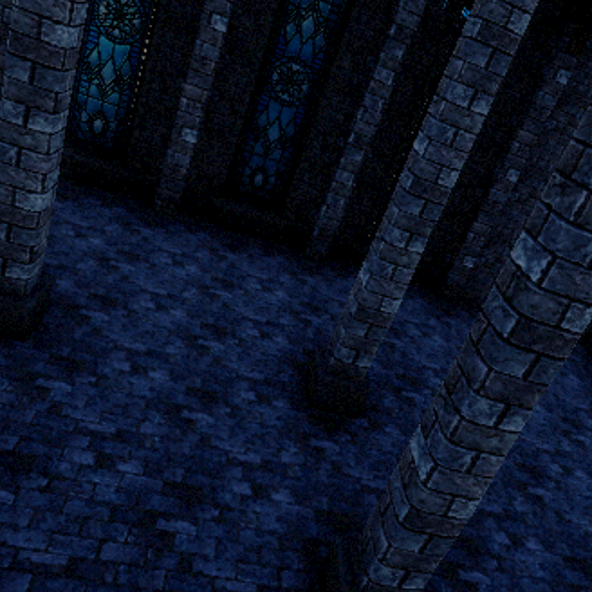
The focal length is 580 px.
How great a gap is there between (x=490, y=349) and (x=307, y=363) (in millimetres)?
4805

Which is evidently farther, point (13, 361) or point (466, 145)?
point (13, 361)

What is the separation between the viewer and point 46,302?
279 inches

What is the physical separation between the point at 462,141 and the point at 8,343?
5359 mm

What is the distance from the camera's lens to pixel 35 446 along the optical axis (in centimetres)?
552

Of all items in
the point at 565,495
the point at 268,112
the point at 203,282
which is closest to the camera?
the point at 565,495

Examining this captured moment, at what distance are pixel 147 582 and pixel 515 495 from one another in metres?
4.61

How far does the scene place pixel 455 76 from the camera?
565cm

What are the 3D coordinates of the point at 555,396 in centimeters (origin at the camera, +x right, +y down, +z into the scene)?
(464, 178, 990)

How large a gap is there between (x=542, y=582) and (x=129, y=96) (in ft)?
32.3

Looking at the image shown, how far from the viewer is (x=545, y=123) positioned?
10.5 meters

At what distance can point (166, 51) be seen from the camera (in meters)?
10.1

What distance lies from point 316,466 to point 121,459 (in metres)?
2.05

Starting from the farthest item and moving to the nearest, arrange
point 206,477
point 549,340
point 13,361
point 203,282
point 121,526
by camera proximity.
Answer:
point 203,282
point 13,361
point 206,477
point 121,526
point 549,340

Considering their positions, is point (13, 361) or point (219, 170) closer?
point (13, 361)

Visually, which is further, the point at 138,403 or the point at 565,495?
the point at 565,495

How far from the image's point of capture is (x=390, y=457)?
22.9 feet

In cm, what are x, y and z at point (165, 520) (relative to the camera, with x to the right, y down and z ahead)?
(-112, 197, 524)

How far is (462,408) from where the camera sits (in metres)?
3.72

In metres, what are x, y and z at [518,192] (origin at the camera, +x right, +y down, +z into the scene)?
(4.49, -2.08, 11.13)

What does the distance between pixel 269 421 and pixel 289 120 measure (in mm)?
6245

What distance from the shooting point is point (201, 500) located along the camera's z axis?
18.2 feet

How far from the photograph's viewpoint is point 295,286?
1033 centimetres
